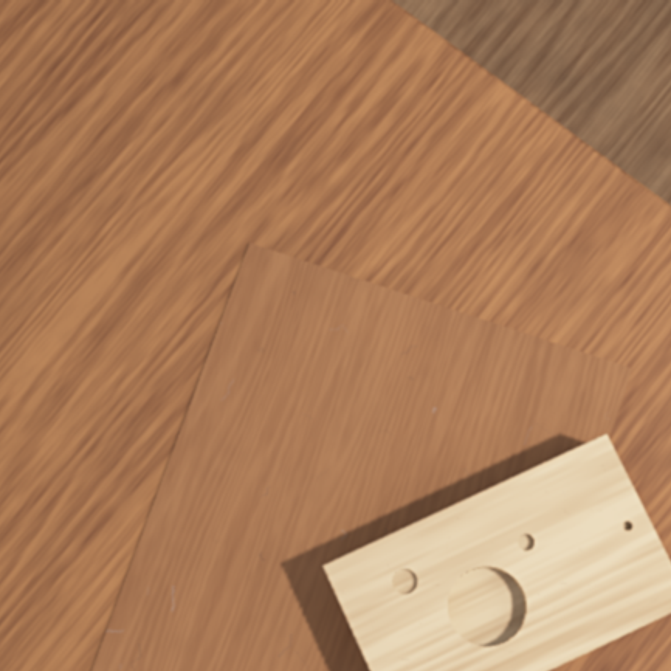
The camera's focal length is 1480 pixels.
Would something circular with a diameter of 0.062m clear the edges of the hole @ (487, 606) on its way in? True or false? false
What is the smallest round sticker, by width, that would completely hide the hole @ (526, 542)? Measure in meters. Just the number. 0.009
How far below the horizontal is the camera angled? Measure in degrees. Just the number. 77
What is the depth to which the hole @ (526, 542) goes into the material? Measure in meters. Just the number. 0.006
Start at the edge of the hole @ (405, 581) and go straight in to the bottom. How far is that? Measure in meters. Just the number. 0.004
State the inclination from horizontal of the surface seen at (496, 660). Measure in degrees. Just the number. 0
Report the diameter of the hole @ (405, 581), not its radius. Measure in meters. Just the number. 0.013
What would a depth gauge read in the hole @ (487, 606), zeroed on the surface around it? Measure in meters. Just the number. 0.014
